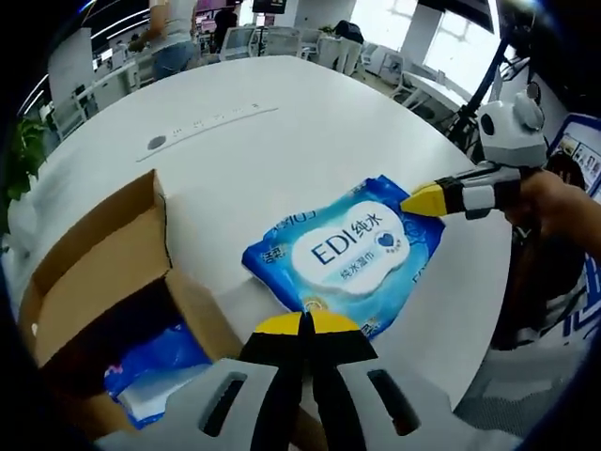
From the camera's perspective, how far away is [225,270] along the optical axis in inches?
6.91

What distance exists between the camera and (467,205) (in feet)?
0.442

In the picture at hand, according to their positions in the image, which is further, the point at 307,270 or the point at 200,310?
the point at 307,270

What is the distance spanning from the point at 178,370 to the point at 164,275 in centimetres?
6.1

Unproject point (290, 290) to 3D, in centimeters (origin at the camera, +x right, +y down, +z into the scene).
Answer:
(-1.2, 4.7, 13.4)

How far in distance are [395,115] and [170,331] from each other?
61.9 centimetres

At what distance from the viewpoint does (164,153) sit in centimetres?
24.7

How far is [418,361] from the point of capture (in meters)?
0.147

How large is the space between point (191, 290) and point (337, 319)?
0.087 m

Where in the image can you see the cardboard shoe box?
(103, 282)

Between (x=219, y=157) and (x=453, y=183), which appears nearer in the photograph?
(x=453, y=183)

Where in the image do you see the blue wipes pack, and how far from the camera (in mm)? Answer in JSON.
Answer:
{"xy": [345, 252], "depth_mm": 152}

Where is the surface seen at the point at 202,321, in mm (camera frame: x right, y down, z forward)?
(-55, 52, 85)

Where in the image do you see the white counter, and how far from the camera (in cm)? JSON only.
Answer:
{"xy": [282, 141], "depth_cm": 29.2}

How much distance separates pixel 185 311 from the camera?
75 mm

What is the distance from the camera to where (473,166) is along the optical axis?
0.410 meters

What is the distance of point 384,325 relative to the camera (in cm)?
13.3

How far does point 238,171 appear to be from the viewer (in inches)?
9.65

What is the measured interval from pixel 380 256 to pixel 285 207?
120mm
